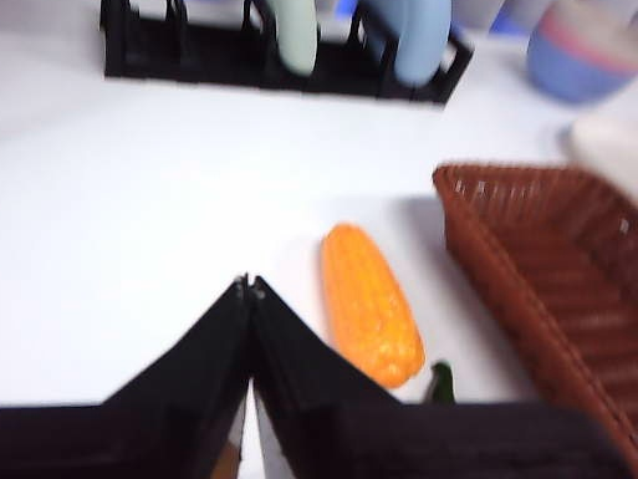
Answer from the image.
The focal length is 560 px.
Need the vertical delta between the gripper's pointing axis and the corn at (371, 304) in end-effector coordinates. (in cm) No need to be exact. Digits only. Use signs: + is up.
-12
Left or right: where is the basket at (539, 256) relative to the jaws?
right
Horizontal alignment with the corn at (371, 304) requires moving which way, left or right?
right
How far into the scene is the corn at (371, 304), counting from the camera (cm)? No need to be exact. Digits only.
35
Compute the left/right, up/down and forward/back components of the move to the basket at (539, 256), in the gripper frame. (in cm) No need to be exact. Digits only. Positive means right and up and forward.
[25, -16, 31]
